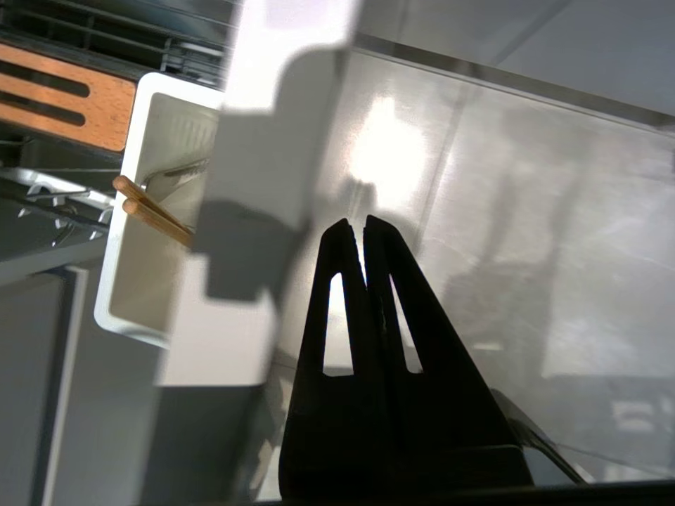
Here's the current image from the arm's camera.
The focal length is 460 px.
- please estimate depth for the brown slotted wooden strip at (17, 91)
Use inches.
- Somewhere near 11.1 in.
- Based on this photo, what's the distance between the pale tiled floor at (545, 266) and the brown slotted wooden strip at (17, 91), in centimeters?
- About 83.2 cm.
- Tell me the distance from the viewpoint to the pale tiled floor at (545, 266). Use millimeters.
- Maybe 860 mm.
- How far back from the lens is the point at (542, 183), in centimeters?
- 83.4 cm.
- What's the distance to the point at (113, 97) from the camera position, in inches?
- It's 10.9 in away.
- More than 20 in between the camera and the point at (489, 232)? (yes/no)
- yes
